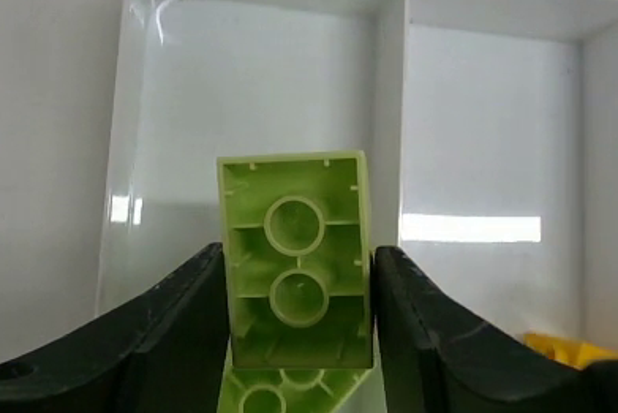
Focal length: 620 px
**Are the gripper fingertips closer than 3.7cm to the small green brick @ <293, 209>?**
Yep

